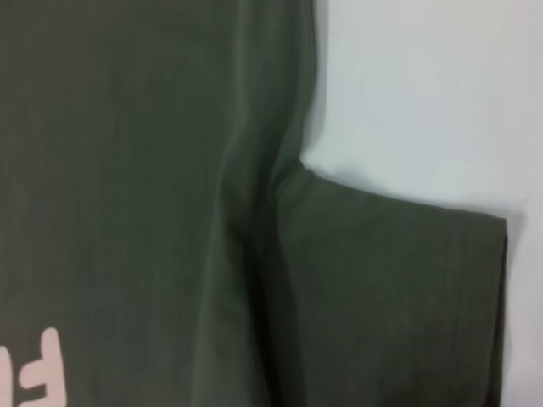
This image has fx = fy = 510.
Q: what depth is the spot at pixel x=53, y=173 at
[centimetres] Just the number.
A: 30.5
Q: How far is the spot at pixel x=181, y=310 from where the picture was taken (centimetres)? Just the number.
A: 24.7
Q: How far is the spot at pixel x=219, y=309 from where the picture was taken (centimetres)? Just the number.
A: 21.2
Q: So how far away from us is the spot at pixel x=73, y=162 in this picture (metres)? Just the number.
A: 0.301
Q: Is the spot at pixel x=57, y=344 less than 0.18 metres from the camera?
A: no
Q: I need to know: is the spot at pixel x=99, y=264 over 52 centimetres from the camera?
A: no
